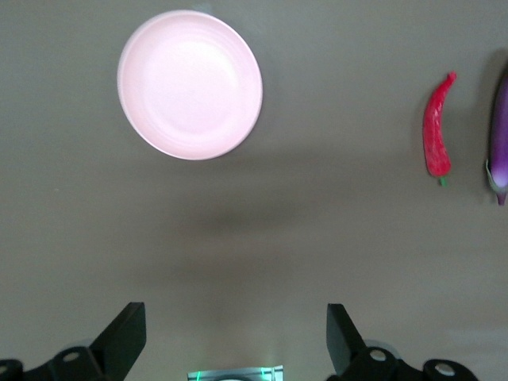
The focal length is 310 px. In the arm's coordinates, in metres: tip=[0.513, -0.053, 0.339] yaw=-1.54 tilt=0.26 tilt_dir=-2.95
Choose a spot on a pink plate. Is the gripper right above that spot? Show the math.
Pink plate: pixel (190, 83)
Spot straight below the gripper: (239, 159)
Error right in the image: about -0.067 m
Error up in the image: about 0.115 m
Image right, in the arm's axes = (cos(yaw), sin(yaw)) = (cos(-1.54), sin(-1.54)) = (0.031, -1.000)
Image up, in the arm's axes = (-sin(yaw), cos(yaw)) = (1.000, 0.031)
Move = error right * image right + error up * image up = -0.067 * (0.031, -1.000) + 0.115 * (1.000, 0.031) = (0.113, 0.071) m
New position = tip + move = (0.513, -0.053) + (0.113, 0.071) = (0.626, 0.018) m
Length of the move = sqrt(0.113^2 + 0.071^2) = 0.133 m
Lined up (within 0.02 m)? 0.133 >= 0.02, so no
